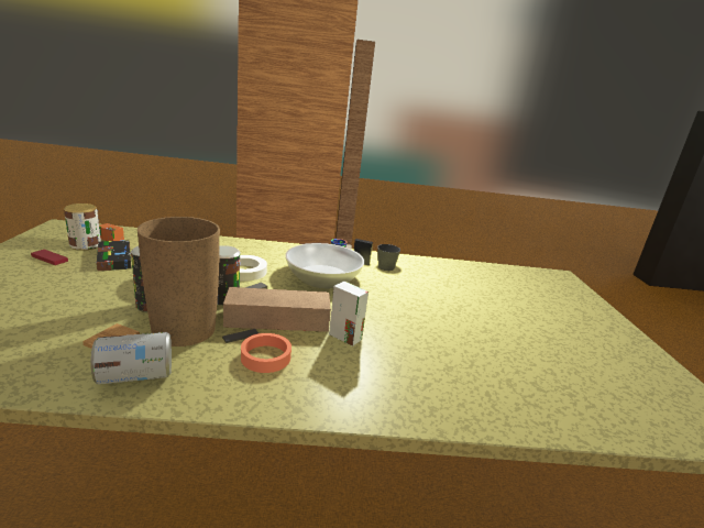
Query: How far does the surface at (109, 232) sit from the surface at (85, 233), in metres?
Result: 0.08
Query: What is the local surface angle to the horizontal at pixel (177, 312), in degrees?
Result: 86
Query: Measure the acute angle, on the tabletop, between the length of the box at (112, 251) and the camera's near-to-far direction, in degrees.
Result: 29
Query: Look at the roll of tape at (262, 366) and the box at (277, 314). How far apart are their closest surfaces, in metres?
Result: 0.05
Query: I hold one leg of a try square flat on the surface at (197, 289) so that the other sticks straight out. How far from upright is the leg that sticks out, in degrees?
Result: 87
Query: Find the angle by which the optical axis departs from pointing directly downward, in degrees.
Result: 67
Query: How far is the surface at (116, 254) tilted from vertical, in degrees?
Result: 90
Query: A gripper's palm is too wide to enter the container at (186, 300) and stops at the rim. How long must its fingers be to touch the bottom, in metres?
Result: 0.21
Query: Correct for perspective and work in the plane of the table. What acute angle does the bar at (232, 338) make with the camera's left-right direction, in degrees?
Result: 35
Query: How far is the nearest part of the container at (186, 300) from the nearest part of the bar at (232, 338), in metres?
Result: 0.02
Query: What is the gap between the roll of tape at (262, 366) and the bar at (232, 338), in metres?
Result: 0.03
